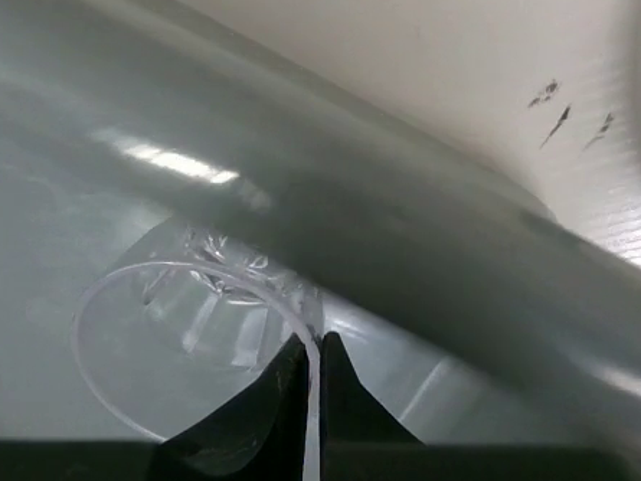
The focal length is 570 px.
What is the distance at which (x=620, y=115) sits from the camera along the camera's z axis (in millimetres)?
183

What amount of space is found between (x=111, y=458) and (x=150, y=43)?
200 mm

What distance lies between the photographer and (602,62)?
17.8 centimetres

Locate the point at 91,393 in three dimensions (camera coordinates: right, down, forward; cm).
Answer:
(-12.2, 8.2, 30.0)

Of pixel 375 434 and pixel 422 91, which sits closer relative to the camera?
pixel 375 434

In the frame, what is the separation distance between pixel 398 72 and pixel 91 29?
11.4cm

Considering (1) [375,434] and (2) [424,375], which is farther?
(2) [424,375]

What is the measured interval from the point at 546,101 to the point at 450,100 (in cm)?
3.2

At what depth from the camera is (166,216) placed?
0.776 feet

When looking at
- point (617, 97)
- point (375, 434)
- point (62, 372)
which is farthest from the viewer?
point (62, 372)

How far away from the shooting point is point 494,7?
180mm

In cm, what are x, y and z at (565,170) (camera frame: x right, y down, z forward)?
(8.5, -2.4, 19.4)

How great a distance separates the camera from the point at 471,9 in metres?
0.18

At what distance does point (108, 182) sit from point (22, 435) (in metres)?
0.19

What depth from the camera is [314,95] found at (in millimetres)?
202

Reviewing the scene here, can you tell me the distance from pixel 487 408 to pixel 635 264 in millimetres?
80

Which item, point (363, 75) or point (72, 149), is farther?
point (72, 149)

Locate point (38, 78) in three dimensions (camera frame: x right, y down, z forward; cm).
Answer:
(-11.1, -6.4, 22.8)

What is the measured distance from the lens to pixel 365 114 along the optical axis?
201 mm

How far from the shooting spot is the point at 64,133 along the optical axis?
235mm

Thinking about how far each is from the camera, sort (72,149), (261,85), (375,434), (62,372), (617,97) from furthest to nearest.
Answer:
(62,372) → (72,149) → (261,85) → (617,97) → (375,434)

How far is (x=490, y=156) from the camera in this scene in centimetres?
19.8

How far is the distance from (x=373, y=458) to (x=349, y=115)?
0.18 m
